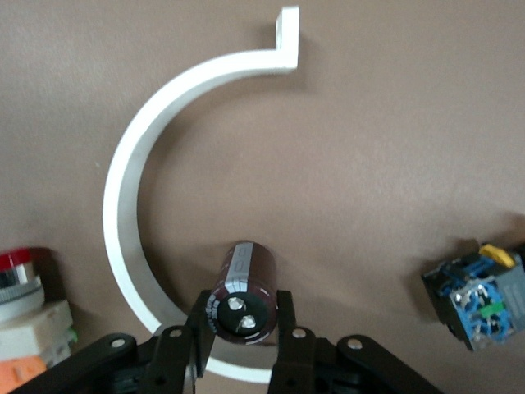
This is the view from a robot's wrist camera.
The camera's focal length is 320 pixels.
- Suppose the capacitor at pixel (244, 290) is to be moved into the white clip at pixel (121, 206)'s column of the photo. Is the needed shift toward the right?
- No
- If pixel rows were numbered from the bottom of the photo upward, which of the white clip at pixel (121, 206) or the capacitor at pixel (244, 290) would sit on a lower-numbered row?
- The capacitor
- To bring the white clip at pixel (121, 206) to the middle of the view, should the viewport pan left or right?
- Left
